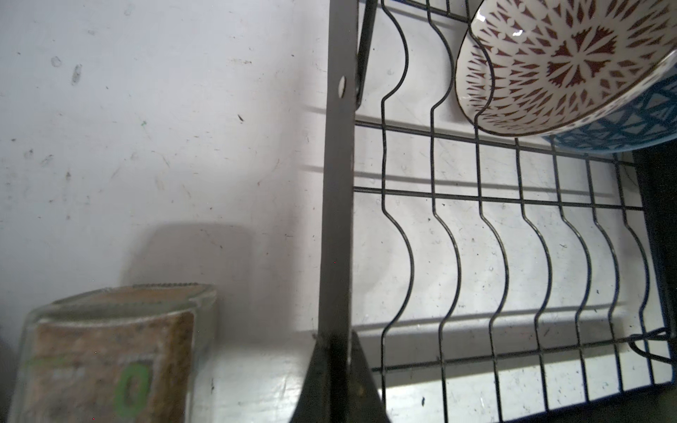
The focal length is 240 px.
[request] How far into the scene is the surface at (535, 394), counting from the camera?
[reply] 16.8 centimeters
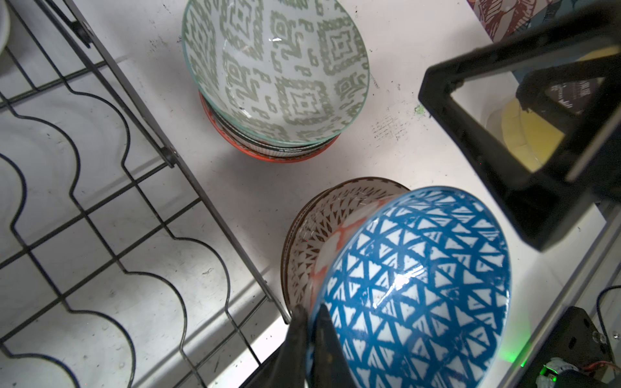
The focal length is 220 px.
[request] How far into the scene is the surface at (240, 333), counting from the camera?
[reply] 17.9 centimeters
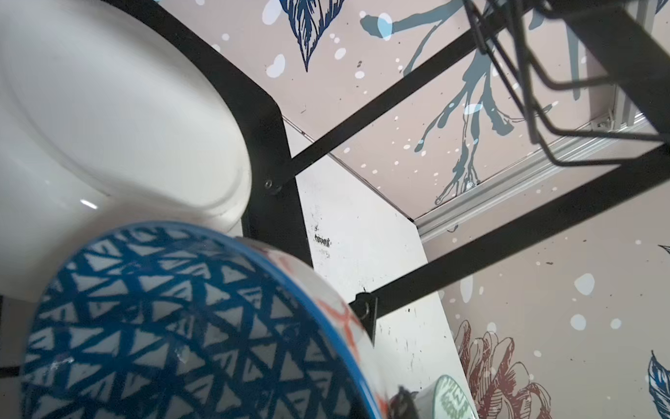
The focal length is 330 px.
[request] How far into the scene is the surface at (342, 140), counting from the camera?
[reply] 19.8 centimeters
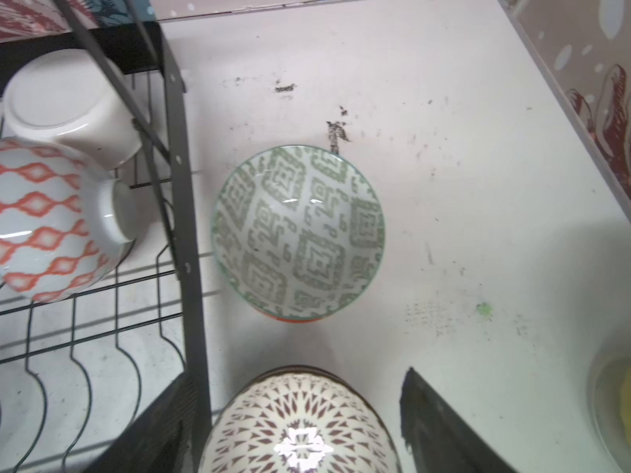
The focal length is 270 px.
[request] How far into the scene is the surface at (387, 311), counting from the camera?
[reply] 25.4 centimeters
